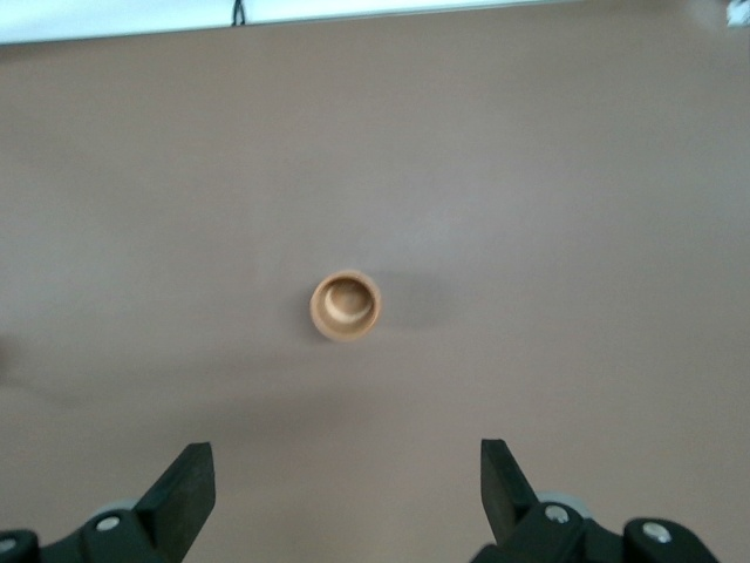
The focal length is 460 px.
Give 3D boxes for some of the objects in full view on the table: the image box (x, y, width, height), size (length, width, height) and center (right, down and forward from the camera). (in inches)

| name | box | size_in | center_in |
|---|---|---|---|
| small wooden bowl | [311, 270, 71, 71] | [3.4, 3.4, 3.3] | [-1.5, 1.1, 24.1] |

